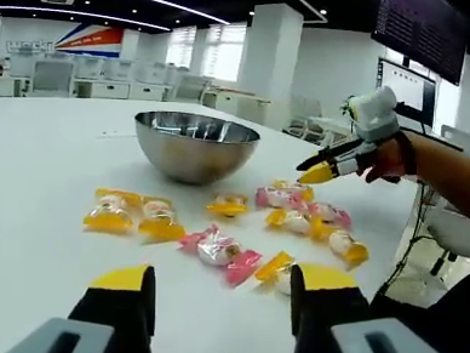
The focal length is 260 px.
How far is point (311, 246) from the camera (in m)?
0.274
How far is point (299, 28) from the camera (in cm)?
443.0
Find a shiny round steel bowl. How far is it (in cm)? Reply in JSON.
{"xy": [198, 149], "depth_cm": 31.6}
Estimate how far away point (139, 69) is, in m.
2.515
